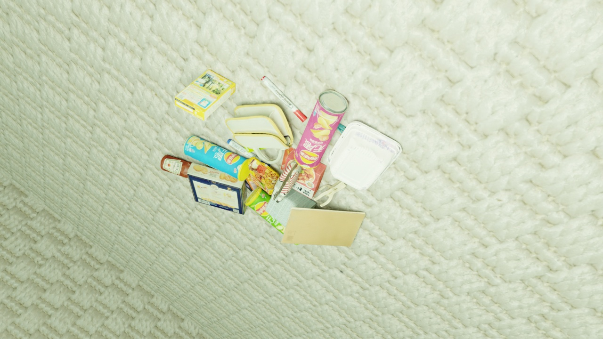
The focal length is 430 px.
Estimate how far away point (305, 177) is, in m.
1.16
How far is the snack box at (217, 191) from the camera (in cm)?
140.5
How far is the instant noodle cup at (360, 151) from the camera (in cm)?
101.8
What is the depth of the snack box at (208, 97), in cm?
108.1
